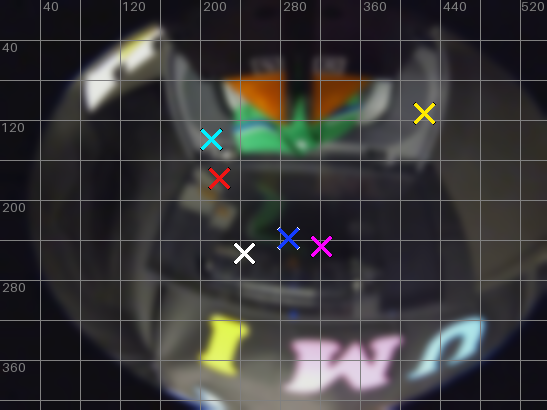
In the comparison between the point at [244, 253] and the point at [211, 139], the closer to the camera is the point at [244, 253].
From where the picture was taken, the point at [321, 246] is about 8 inches away.
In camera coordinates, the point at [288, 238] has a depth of 8 inches.
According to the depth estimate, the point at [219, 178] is 11 inches from the camera.
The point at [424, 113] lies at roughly 6 inches from the camera.
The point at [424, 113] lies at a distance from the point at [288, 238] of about 11 inches.
